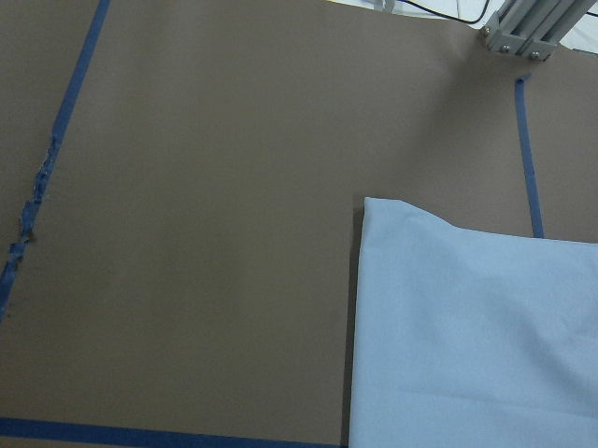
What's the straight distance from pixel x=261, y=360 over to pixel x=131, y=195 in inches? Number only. 6.1
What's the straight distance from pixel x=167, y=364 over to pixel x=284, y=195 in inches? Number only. 5.9
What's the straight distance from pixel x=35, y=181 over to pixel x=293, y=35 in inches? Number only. 10.1
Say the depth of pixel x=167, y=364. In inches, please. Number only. 11.2
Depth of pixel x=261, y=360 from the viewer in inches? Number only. 11.6
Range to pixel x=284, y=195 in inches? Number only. 13.6
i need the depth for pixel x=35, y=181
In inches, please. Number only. 12.5
